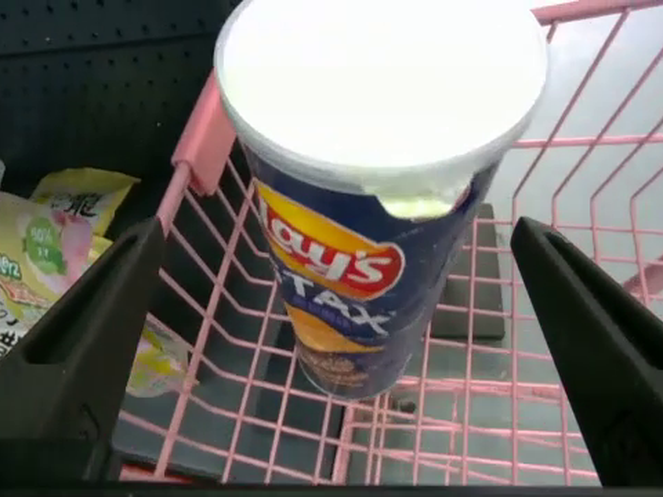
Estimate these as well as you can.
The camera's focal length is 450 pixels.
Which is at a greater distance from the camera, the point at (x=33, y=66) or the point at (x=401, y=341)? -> point at (x=33, y=66)
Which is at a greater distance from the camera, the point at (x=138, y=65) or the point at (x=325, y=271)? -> point at (x=138, y=65)
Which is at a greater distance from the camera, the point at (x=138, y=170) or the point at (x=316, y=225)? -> point at (x=138, y=170)
